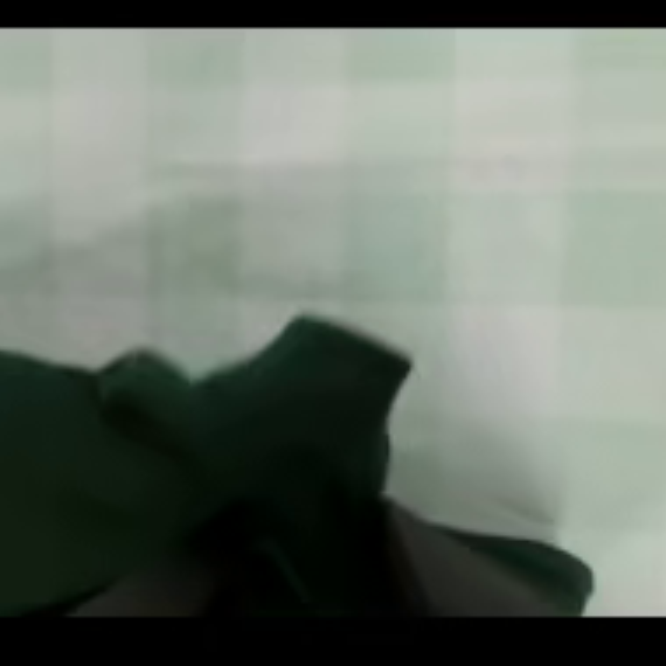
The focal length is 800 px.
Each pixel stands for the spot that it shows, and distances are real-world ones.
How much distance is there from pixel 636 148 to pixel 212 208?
5.94 inches

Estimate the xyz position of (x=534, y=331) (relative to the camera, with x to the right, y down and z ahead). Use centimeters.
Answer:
(7.1, -0.1, 28.6)

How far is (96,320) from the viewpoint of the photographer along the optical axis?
1.056ft

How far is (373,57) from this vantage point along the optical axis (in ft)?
0.952

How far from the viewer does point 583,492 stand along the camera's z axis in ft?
0.936

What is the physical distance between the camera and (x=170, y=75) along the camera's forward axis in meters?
0.307

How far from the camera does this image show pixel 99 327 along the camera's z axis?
12.68 inches

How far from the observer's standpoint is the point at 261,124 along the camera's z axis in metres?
0.301

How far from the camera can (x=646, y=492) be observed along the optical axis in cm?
28.0

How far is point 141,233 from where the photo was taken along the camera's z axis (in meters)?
0.315

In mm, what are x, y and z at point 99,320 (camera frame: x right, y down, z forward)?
(-94, -5, 322)

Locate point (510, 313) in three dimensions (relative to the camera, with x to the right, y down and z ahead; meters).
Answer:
(0.063, -0.007, 0.288)

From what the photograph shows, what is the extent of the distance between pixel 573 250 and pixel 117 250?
172 millimetres

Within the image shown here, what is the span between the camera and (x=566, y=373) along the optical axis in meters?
0.284

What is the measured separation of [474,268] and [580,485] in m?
0.085

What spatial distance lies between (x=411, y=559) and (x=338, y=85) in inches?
7.39

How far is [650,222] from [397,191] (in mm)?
86

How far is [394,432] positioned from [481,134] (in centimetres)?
11.1
